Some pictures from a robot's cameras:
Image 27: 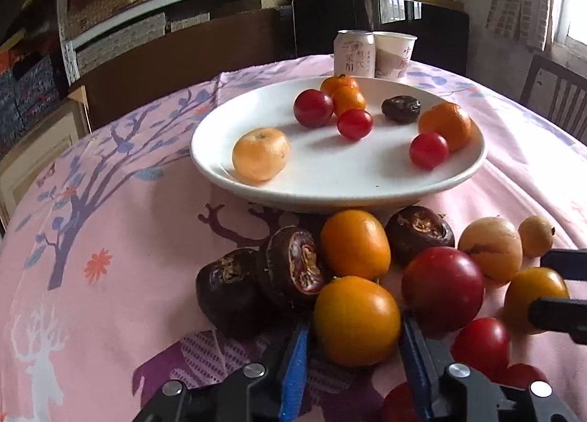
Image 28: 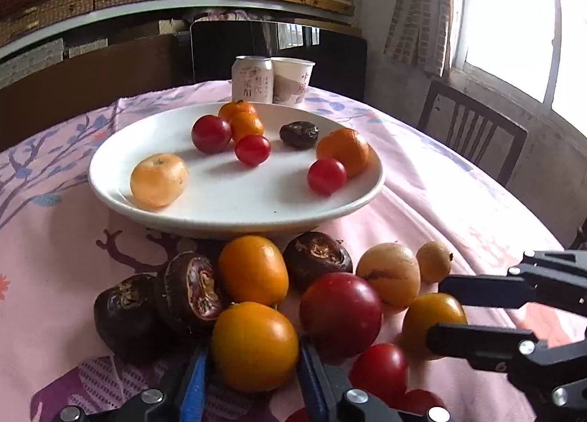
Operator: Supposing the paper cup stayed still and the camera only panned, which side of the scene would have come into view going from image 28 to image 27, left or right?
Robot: Left.
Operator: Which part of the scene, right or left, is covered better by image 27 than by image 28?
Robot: Left.
